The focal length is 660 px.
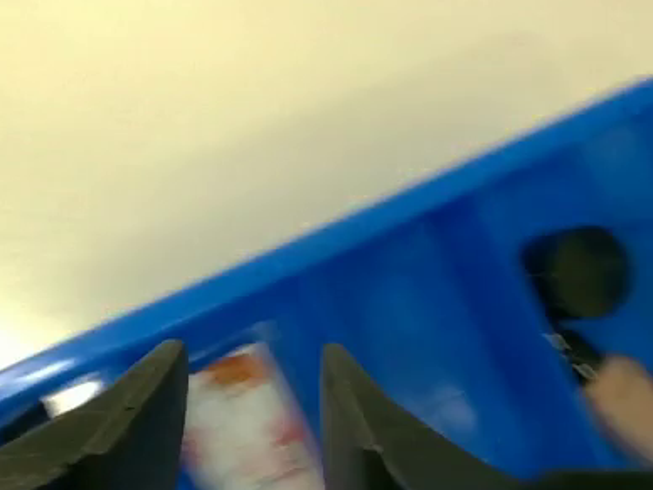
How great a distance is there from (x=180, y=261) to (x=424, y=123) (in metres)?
0.144

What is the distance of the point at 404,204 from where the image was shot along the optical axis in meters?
0.252

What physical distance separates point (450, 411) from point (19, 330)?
209 mm

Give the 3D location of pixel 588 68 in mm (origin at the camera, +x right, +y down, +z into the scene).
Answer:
(144, -97, 378)

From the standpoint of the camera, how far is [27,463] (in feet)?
0.250

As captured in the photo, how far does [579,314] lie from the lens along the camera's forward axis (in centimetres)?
31.8

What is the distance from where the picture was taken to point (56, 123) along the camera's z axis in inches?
11.96

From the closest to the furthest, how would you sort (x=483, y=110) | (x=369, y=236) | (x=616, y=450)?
(x=369, y=236), (x=616, y=450), (x=483, y=110)

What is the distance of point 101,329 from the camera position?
22.1 cm

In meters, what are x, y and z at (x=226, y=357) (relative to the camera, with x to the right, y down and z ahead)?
(-0.045, 0.051, 0.294)

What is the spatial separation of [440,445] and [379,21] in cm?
30.0

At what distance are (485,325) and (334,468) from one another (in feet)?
0.766

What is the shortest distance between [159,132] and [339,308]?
12.2cm

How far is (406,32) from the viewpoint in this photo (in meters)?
0.354

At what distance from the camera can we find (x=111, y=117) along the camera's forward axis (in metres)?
0.311

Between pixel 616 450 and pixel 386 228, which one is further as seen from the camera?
pixel 616 450

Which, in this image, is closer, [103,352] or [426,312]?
[103,352]

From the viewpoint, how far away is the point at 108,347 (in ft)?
0.720

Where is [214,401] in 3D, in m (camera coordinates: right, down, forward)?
(-0.050, 0.070, 0.289)

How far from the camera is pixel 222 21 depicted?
330 mm

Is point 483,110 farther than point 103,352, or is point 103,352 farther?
point 483,110

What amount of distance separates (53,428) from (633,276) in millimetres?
314

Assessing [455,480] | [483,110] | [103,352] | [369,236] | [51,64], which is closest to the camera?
[455,480]
